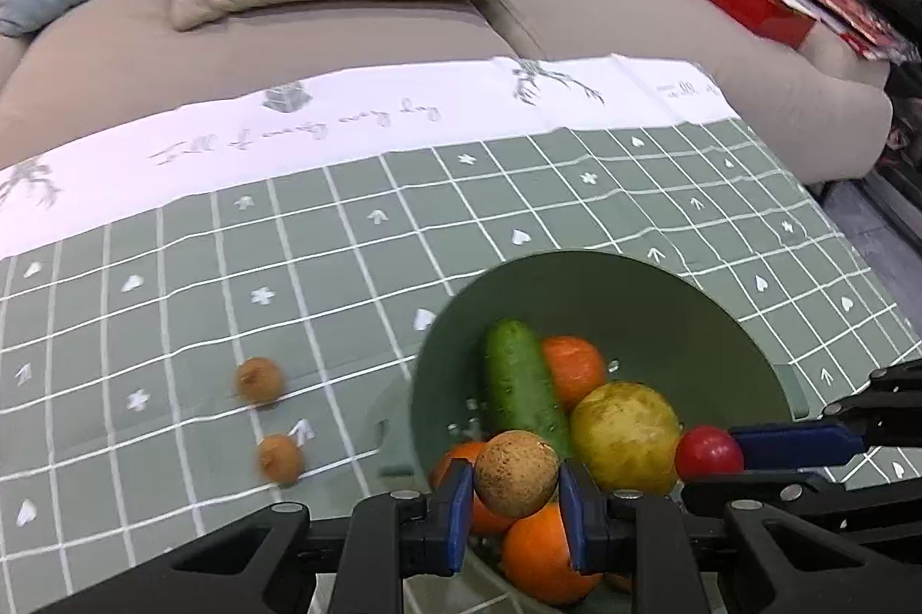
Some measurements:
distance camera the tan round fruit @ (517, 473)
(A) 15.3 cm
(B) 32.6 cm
A
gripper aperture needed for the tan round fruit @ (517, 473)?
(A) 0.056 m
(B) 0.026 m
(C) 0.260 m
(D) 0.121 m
B
